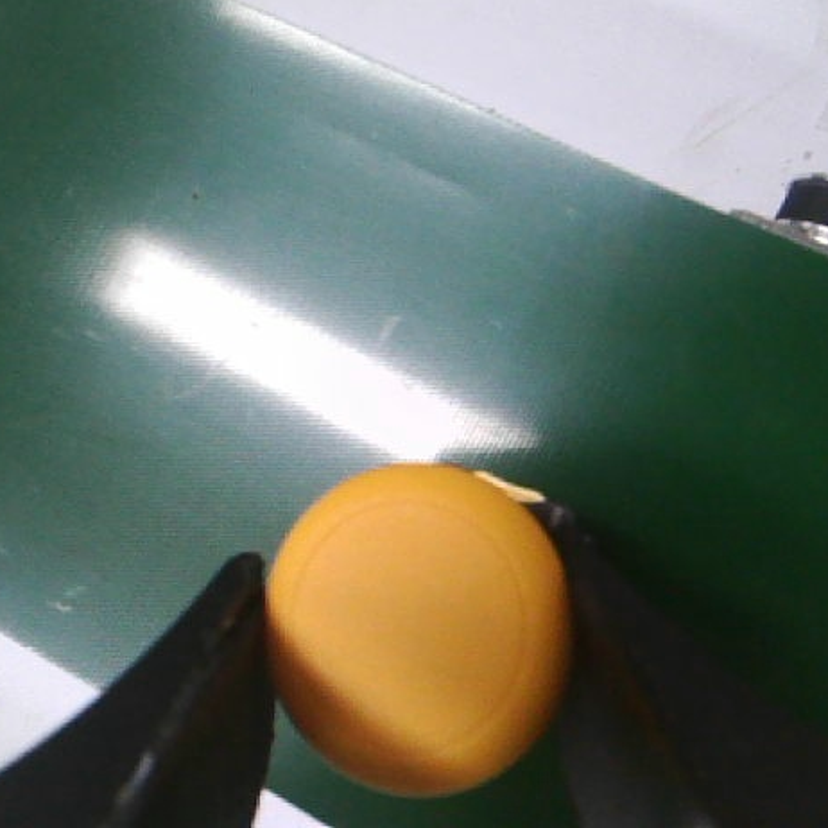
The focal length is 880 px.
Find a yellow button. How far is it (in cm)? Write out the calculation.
Location: (420, 608)
Edges: (418, 465), (418, 794)
Size in the image = 794 - 465 = 329 px
Physical size ≈ 3.6 cm
Depth = focal length × physical size / size in the image = 880 × 3.6 / 329 = 9.6 cm
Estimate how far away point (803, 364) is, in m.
0.17
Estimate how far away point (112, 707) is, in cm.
7.9
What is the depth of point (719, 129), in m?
0.25
